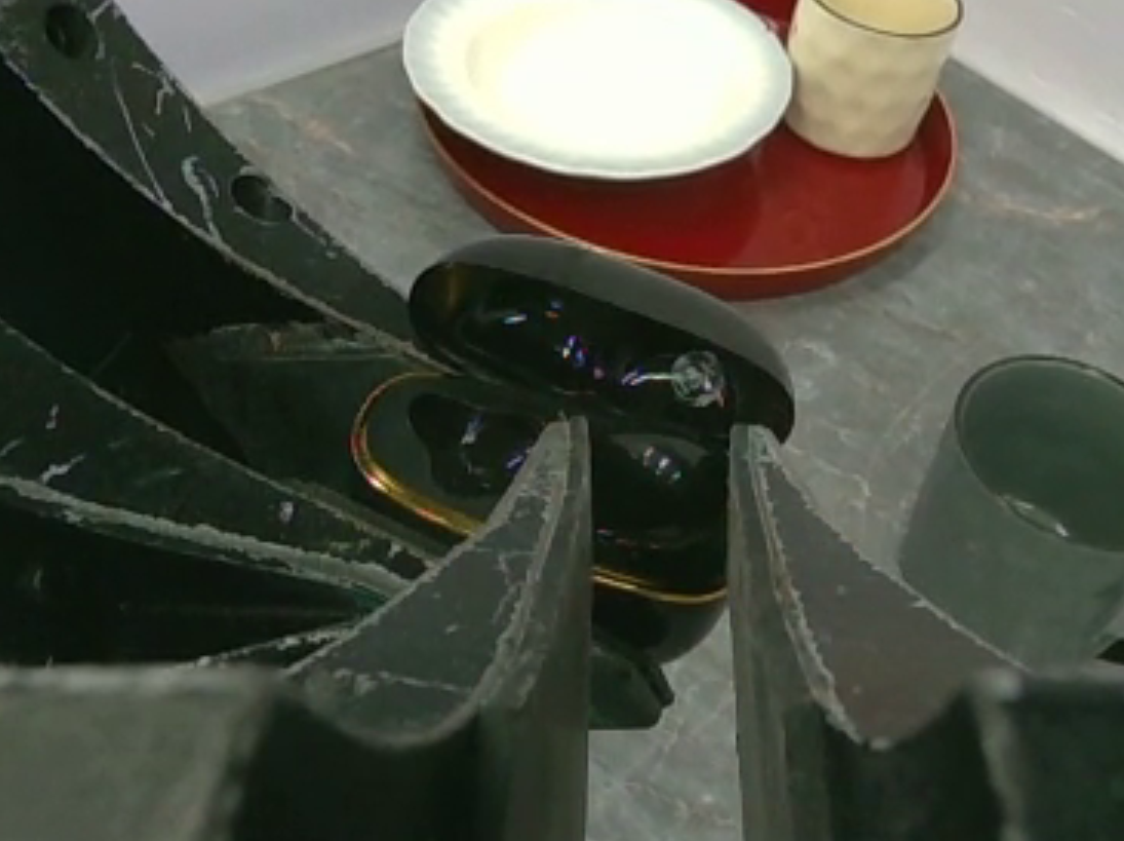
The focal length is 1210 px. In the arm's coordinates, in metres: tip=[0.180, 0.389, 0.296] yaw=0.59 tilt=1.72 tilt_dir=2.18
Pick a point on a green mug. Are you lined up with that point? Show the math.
Green mug: at (1060, 500)
Spot straight below the gripper: (660, 483)
Gap right in the image ≈ 0.193 m
Gap up in the image ≈ 0.206 m
Image right, in the arm's axes = (cos(yaw), sin(yaw)) = (cos(0.59), sin(0.59)) = (0.831, 0.556)
Image up, in the arm's axes = (-sin(yaw), cos(yaw)) = (-0.556, 0.831)
Move = gap right * image right + gap up * image up = 0.193 * (0.831, 0.556) + 0.206 * (-0.556, 0.831) = (0.046, 0.278) m
New position = tip + move = (0.180, 0.389) + (0.046, 0.278) = (0.226, 0.667) m
Length of the move = sqrt(0.046^2 + 0.278^2) = 0.282 m
Lined up (within 0.02 m)? 0.282 >= 0.02, so no
